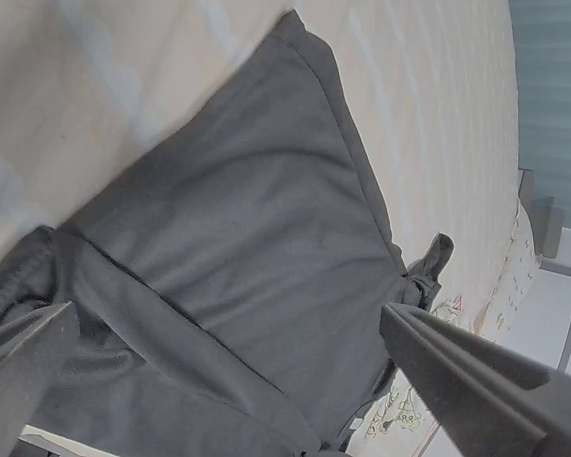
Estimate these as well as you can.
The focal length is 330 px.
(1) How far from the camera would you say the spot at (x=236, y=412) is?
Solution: approximately 11.2 in
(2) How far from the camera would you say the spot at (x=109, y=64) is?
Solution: approximately 5.3 in
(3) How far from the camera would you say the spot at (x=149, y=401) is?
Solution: approximately 8.3 in
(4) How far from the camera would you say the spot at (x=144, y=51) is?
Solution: approximately 5.7 in
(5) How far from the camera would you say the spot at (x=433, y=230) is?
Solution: approximately 21.4 in
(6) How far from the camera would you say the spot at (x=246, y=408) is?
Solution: approximately 11.5 in
